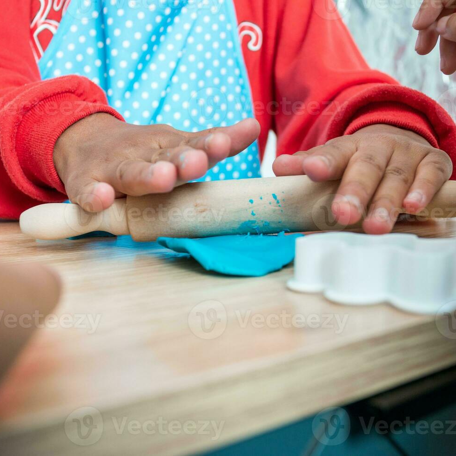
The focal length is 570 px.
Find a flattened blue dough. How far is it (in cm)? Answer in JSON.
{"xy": [238, 253], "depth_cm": 25.7}
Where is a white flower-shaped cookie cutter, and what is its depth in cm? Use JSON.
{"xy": [387, 269], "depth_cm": 20.8}
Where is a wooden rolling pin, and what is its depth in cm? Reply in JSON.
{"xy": [224, 210], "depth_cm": 29.6}
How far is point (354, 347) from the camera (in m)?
0.18
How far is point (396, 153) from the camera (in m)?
0.32
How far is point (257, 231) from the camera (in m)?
0.30
